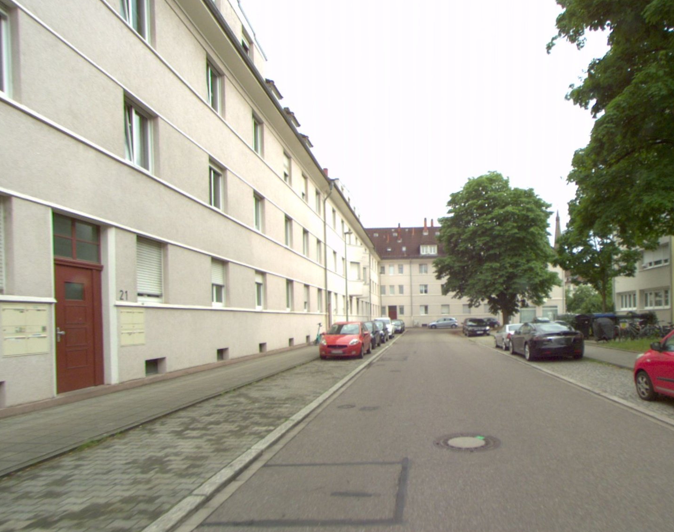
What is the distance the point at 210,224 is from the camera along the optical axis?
13.9 meters

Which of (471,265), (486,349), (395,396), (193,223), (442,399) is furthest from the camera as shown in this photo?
(471,265)

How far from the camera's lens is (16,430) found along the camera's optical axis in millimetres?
7002

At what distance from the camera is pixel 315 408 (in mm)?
8011

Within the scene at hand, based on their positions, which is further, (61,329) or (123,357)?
(123,357)

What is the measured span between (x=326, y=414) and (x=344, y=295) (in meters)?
26.5

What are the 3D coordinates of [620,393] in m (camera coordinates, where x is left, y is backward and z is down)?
(-6.08, -7.93, 2.67)

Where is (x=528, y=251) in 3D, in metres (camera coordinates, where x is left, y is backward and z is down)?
(-19.21, -40.31, -1.67)

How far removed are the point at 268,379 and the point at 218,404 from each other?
3.25m

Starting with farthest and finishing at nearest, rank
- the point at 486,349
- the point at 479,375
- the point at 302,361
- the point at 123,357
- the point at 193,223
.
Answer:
1. the point at 486,349
2. the point at 302,361
3. the point at 193,223
4. the point at 479,375
5. the point at 123,357

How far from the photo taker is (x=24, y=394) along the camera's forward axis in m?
7.56

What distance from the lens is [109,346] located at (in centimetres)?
948

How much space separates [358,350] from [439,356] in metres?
3.62

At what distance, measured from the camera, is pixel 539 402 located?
7.52 m

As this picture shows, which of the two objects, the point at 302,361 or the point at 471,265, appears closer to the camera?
the point at 302,361

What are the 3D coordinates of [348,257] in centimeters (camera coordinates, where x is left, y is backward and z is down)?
(-129, -3658, -63)

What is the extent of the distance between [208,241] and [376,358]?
7.93 meters

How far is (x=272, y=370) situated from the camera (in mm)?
13877

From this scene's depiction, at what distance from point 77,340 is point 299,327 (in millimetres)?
13604

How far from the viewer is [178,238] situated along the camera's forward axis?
39.6 ft

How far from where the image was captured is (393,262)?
2480 inches

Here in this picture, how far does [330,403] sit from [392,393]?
4.88ft

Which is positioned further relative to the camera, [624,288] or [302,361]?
[624,288]
